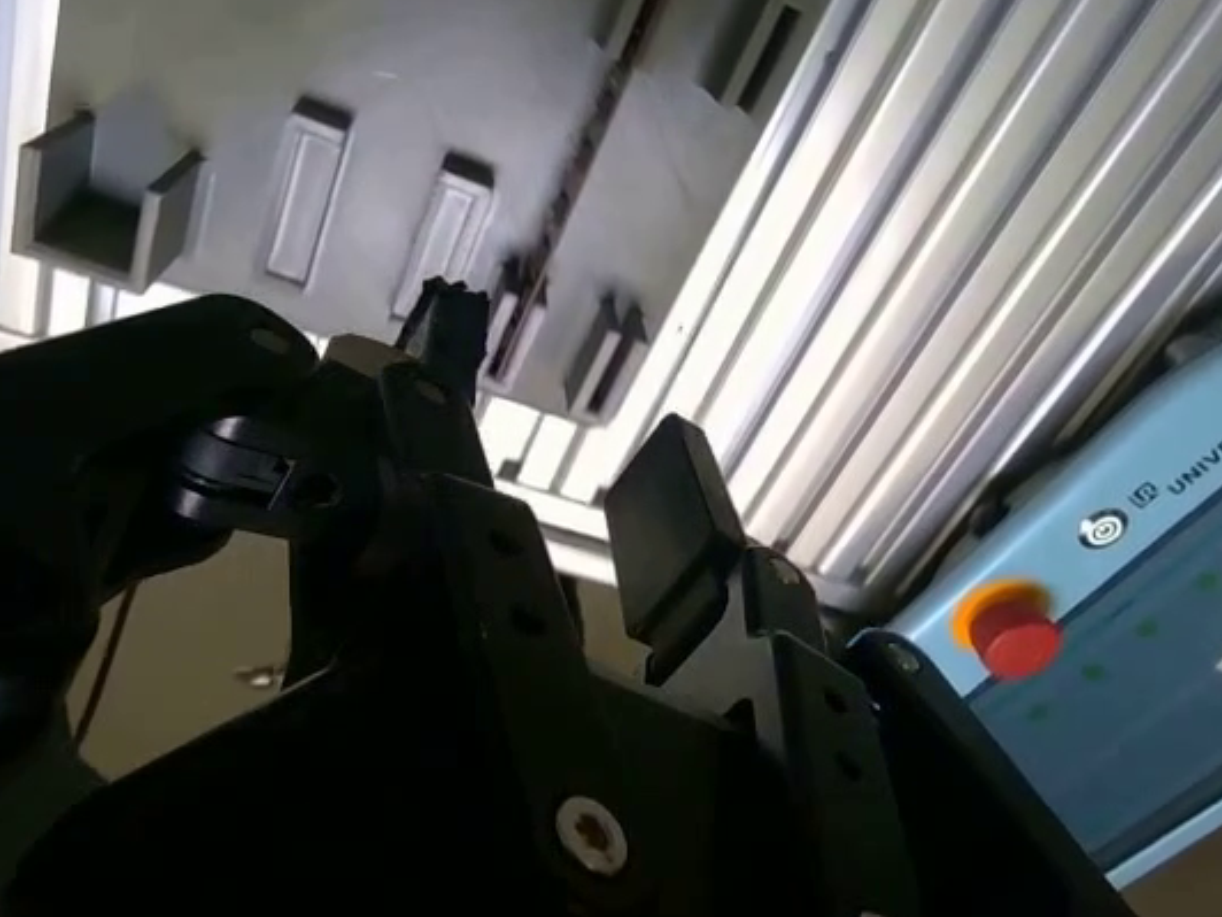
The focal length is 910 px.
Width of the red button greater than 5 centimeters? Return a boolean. False
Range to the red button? Close to 32.8 centimeters.
